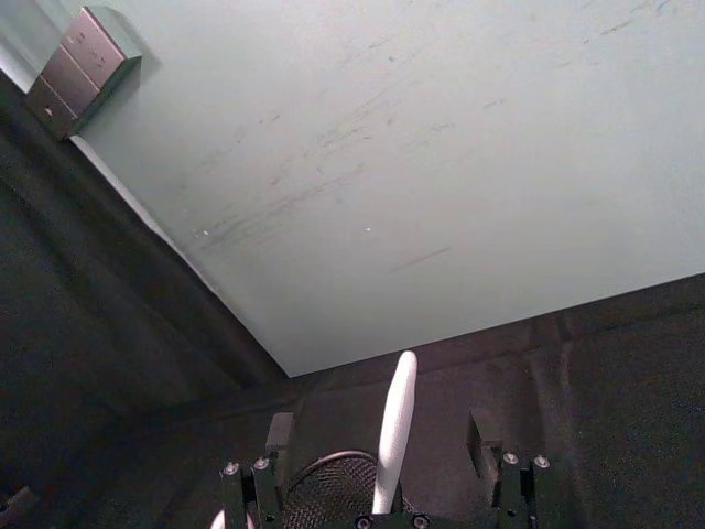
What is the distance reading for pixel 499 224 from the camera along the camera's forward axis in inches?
26.94

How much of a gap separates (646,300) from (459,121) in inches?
14.74

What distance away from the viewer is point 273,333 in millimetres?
1009

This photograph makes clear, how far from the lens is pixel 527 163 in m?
0.620

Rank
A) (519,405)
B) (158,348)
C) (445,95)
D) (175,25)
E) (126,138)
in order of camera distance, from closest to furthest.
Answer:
(519,405) → (445,95) → (175,25) → (126,138) → (158,348)

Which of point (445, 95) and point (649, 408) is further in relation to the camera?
point (445, 95)

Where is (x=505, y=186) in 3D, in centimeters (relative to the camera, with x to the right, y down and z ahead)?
(23.0, -11.8, 64.9)

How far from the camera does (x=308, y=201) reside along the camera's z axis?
2.529 ft

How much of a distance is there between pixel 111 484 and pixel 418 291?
0.572 meters

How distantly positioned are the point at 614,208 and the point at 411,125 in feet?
1.036

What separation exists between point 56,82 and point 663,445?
95.6 cm

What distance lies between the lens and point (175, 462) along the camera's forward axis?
560 mm

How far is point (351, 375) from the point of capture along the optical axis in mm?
483

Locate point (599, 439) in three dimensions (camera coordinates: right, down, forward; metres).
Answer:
(0.156, 0.109, 0.271)

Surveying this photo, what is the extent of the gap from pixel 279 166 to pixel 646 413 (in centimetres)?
63.1

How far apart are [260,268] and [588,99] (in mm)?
644

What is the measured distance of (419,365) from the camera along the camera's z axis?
17.18 inches

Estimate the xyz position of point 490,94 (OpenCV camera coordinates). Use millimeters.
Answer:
(188, -232, 585)

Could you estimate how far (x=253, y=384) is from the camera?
1.016 m

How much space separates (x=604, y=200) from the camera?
61.6 centimetres

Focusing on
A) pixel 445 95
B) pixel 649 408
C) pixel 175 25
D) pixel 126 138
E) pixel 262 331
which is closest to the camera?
pixel 649 408

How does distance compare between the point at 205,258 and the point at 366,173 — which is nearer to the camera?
the point at 366,173

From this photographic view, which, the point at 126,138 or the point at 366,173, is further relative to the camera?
the point at 126,138
